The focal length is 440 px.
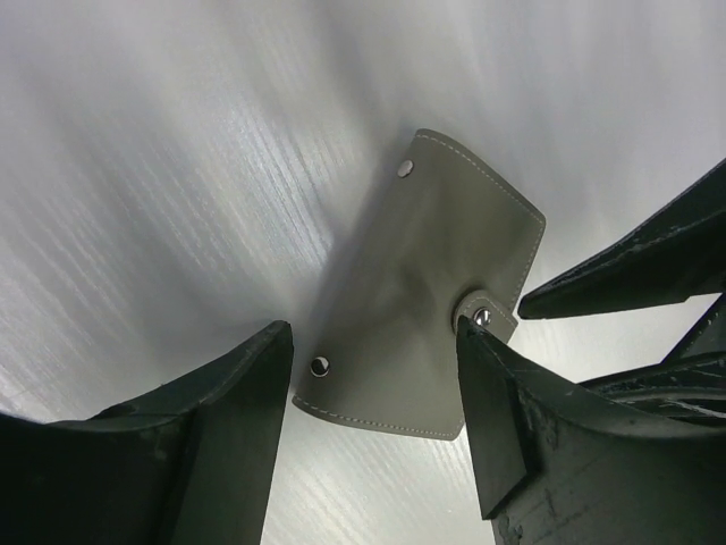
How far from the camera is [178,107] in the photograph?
0.12 m

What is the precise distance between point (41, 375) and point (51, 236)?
38 mm

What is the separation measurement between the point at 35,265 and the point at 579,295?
165 mm

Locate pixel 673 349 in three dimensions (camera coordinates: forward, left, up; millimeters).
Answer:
(310, -215, -54)

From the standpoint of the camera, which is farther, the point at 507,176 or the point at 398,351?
the point at 507,176

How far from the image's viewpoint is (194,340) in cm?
13.7

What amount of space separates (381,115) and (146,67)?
74mm

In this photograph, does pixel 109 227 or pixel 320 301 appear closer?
pixel 109 227

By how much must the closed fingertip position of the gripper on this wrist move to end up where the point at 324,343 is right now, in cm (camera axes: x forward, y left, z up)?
(0.2, 1.6, -0.5)

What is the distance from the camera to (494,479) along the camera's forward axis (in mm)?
100

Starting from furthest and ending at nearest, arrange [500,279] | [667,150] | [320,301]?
[667,150] → [500,279] → [320,301]

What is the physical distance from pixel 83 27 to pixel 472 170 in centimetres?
12.3

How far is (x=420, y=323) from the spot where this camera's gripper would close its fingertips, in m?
0.02

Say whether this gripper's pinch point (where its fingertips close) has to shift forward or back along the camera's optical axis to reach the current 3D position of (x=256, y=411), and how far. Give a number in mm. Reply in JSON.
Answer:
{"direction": "back", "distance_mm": 43}

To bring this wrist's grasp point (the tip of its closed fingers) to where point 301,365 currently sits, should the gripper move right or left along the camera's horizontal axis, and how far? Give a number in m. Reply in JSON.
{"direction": "left", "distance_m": 0.025}

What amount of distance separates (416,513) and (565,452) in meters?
0.17

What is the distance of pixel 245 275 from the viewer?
0.14 metres

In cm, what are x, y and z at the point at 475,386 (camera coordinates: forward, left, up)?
(11.7, -2.8, -3.0)

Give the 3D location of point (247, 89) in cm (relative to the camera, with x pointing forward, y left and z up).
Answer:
(13.0, 3.6, 5.4)

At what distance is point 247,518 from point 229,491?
0.058 ft

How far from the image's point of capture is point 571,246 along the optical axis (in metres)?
0.22

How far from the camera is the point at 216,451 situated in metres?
0.08

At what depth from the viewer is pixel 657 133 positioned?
0.24 meters

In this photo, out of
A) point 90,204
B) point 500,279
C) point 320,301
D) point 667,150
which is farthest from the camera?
point 667,150

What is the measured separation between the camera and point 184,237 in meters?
0.13

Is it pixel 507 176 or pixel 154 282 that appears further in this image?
pixel 507 176

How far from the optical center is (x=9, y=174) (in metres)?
0.11
